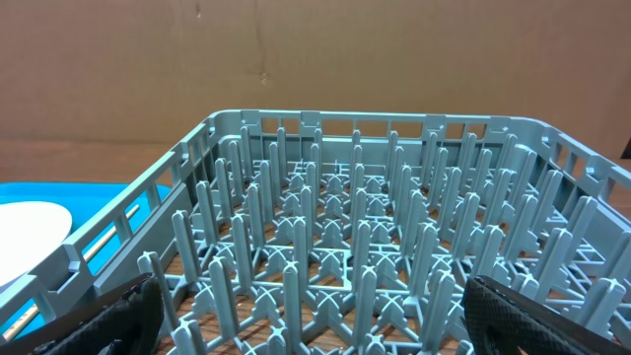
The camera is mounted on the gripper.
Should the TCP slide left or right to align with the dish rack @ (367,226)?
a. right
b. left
a. right
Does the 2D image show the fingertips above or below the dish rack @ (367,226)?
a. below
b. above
a. below
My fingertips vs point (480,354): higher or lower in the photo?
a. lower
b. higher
b. higher
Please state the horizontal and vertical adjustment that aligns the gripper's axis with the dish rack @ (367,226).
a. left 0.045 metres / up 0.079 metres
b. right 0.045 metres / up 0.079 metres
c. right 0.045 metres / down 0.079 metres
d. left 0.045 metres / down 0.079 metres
c. right 0.045 metres / down 0.079 metres
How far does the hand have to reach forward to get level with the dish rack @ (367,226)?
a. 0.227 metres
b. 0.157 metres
b. 0.157 metres
